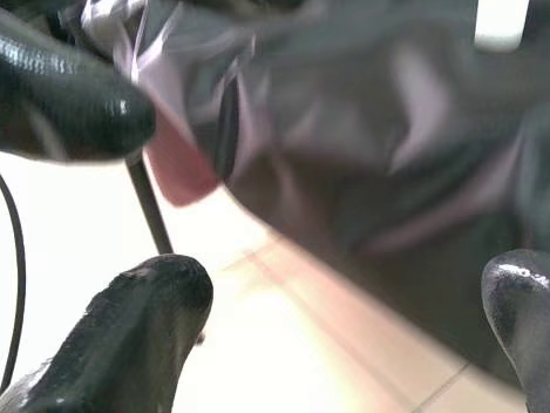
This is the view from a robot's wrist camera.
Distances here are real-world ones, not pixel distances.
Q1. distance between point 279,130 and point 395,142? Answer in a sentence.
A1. Measured point to point, point 279,130 and point 395,142 are 7.1 cm apart.

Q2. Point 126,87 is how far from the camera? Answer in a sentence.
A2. Looking through the camera, point 126,87 is about 8.4 cm away.

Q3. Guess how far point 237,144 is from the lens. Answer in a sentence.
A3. The camera sees point 237,144 at a depth of 27.0 cm.

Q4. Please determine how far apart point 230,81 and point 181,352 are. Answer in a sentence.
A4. The actual distance between point 230,81 and point 181,352 is close to 19.8 cm.

